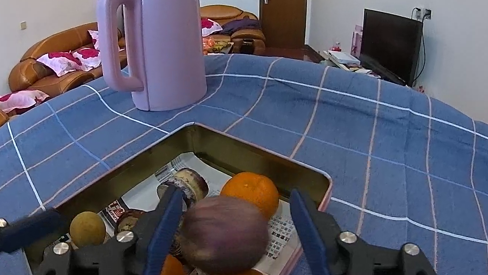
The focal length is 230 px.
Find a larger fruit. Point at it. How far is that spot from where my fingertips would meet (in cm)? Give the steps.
Where the fingertips would meet: pixel (236, 194), depth: about 12.9 cm
Larger fruit: pixel (255, 188), depth: about 16.5 cm
Ahead = object depth - fingertip depth = 16.5 - 12.9 = 3.6 cm
Right of the fingertips: about 1.4 cm
Down from the fingertips: about 0.5 cm
Total distance = sqrt(ahead^2 + right^2 + down^2) = sqrt(3.6^2 + 1.4^2 + 0.5^2) = 3.9 cm
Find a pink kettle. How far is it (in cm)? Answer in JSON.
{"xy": [161, 17], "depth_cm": 28.2}
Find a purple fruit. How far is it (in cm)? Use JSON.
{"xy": [224, 234], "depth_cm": 11.5}
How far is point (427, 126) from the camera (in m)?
0.24
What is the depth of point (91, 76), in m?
1.81
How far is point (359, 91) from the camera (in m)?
0.30
